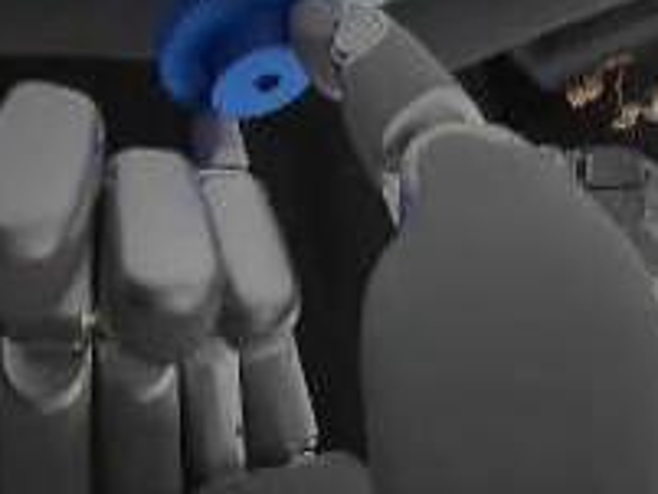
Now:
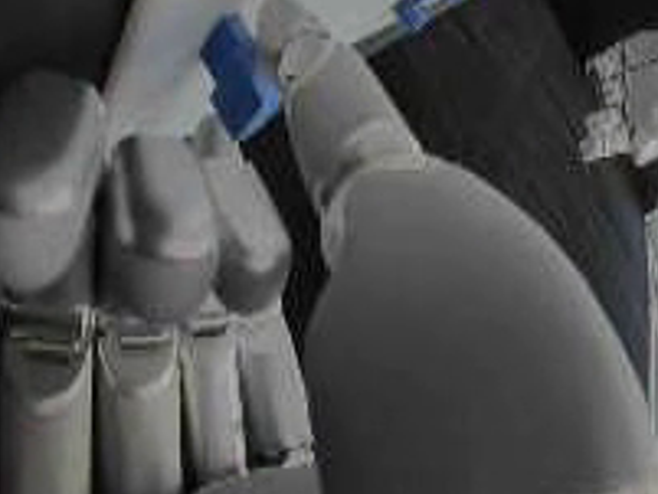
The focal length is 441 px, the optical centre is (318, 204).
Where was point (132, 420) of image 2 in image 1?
moved
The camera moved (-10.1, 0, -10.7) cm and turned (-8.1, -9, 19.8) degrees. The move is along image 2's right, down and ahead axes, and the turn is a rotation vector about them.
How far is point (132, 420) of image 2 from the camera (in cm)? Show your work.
In image 1: it moved, so can't triangulate
Depth ≈ 8.4 cm
